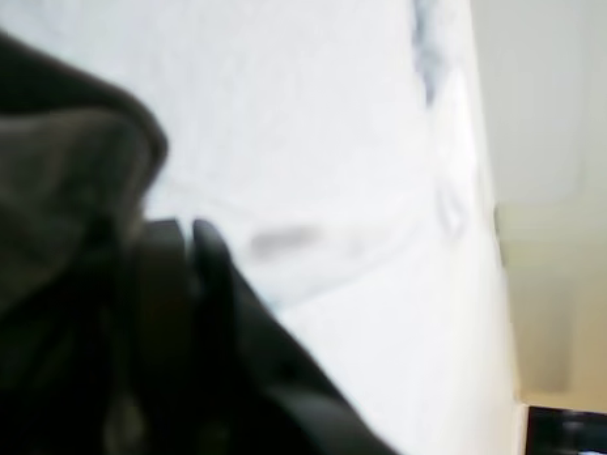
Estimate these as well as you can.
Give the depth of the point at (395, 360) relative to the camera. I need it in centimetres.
48.8 centimetres
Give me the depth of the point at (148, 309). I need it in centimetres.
9.4 centimetres
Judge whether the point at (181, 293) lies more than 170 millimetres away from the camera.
no
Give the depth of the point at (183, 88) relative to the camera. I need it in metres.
0.247 metres
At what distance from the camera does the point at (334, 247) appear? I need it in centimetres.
38.1 centimetres
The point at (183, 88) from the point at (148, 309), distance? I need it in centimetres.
16.6 centimetres
